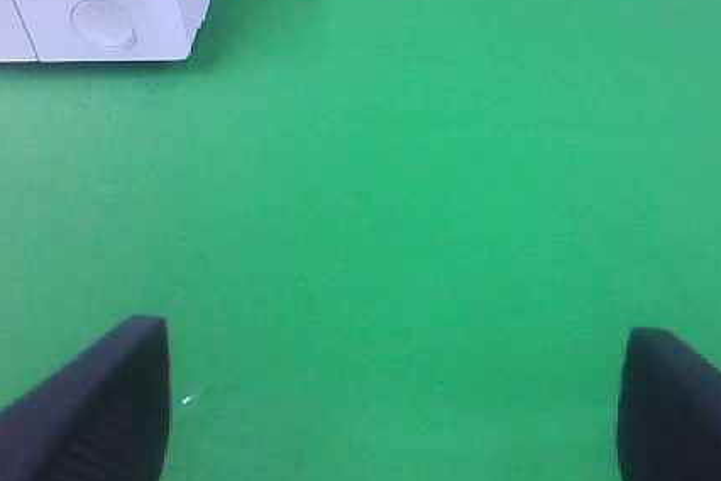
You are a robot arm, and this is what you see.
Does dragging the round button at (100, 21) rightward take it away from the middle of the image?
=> No.
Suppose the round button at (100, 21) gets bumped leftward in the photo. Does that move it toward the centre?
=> No.
